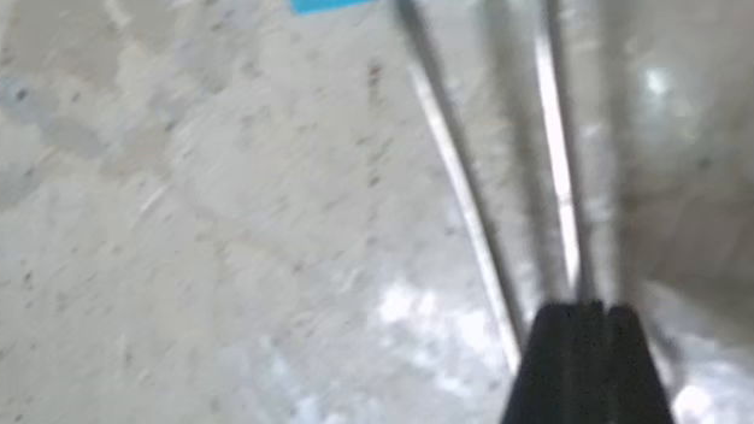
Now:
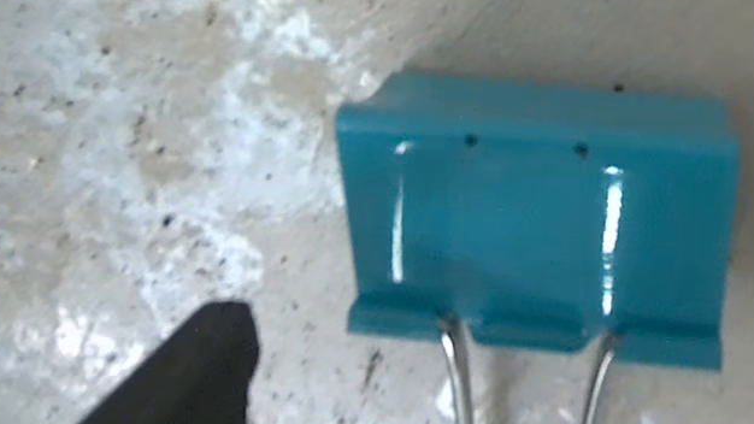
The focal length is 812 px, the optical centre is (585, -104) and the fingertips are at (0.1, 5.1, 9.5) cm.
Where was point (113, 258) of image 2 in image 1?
[150, 34]
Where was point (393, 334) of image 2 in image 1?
[336, 7]
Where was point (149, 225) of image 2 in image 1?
out of view
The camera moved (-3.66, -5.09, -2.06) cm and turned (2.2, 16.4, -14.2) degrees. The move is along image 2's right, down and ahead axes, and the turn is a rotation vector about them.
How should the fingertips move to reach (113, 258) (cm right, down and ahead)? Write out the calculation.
In image 1: (150, 34)
Lens distortion: small
Corrected for the turn = (150, 34) rotated by (-2.2, -16.4, 14.2) degrees = (-250, -69)
Parallax in x = -250 - 113 = -363 px
Pixels from centre = -250 - 585 = -835 px
Depth = (focal length * move right - pixels from centre * move ahead) / parallax = (812 * (-3.66) - (-835) * (-2.06)) / (-363) = (-2971.92 - 1720.1) / (-363) = -4692.02 / (-363) = 12.9 cm
Right of the camera ~ -7.5 cm
Down from the camera ~ 5.4 cm
From the fingertips = (right, down, depth) - fingertips = (-7.5, 5.4, 12.9) - (0.1, 5.1, 9.5) = (-7.6, 0.3, 3.4) cm
Is that point where the fingertips would close? no
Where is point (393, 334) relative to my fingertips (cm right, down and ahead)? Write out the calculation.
In image 1: (336, 7)
Lens distortion: small
Corrected for the turn = (336, 7) rotated by (-2.2, -16.4, 14.2) degrees = (20, -49)
Parallax in y = -49 - 334 = -383 px
Pixels from centre = -49 - (-104) = 55 px
Depth = (focal length * move down - pixels from centre * move ahead) / parallax = (812 * (-5.09) - 55 * (-2.06)) / (-383) = (-4133.08 - (-113.3)) / (-383) = -4019.78 / (-383) = 10.5 cm
Right of the camera ~ -2.5 cm
Down from the camera ~ 5.3 cm
From the fingertips = (right, down, depth) - fingertips = (-2.5, 5.3, 10.5) - (0.1, 5.1, 9.5) = (-2.6, 0.2, 1.0) cm
Is that point where the fingertips would close? maybe
